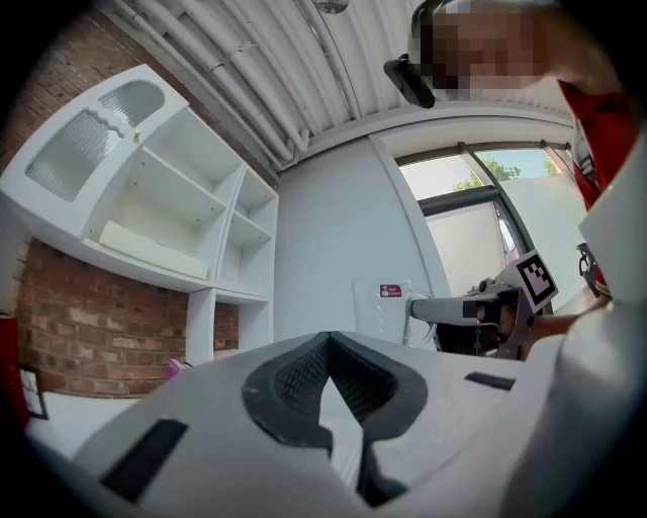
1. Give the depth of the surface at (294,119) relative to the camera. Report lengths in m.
1.25 m
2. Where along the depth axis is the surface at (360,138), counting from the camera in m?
1.35 m
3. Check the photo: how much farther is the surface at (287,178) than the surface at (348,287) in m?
0.65 m
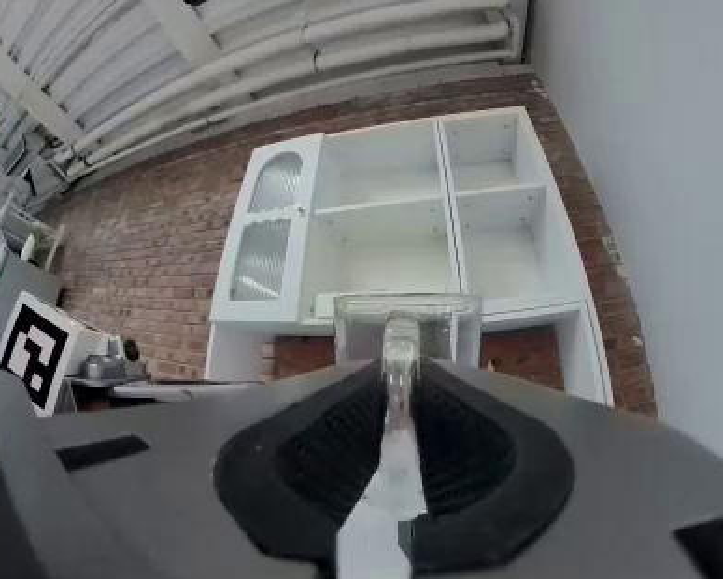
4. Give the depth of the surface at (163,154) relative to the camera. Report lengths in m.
1.93 m
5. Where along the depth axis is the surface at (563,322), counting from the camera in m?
0.65 m
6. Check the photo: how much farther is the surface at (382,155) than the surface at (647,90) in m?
0.56 m
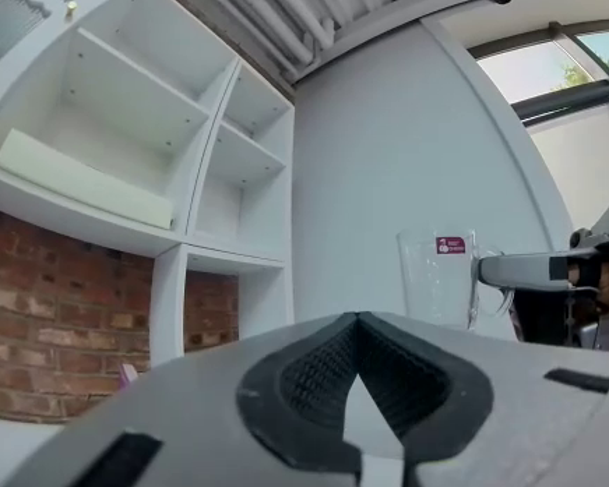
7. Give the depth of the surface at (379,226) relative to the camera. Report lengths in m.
0.80 m
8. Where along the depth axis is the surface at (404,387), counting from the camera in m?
0.07 m
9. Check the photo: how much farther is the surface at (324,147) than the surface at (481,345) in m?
1.02 m
